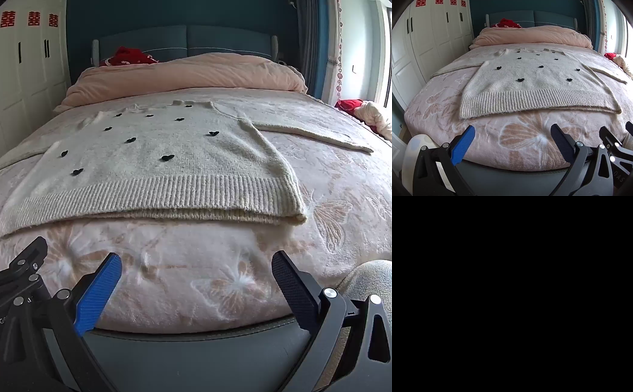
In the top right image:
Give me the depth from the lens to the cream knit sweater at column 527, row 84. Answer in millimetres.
around 227 millimetres
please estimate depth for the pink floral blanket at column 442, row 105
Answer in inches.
around 7.7 inches
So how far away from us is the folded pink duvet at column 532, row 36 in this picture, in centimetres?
around 81.5 centimetres
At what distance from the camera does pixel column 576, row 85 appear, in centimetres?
around 20.9 centimetres
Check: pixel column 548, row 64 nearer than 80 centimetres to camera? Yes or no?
yes
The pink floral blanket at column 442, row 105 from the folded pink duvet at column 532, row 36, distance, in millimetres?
around 1011 millimetres
